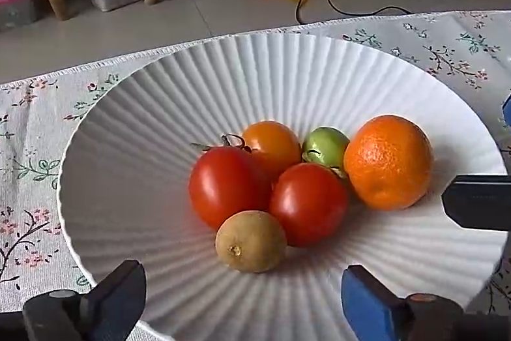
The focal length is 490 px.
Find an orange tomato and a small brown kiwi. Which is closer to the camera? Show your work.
Orange tomato: at (274, 146), depth ~ 23.6 cm
Small brown kiwi: at (249, 240), depth ~ 19.1 cm
Compare the depths: 19.1 < 23.6
Answer: small brown kiwi
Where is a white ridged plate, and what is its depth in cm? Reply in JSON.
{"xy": [129, 160], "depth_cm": 23.6}
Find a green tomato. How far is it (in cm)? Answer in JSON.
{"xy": [324, 146], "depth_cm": 23.4}
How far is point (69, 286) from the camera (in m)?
0.212
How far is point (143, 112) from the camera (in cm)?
25.8
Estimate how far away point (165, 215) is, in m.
0.221
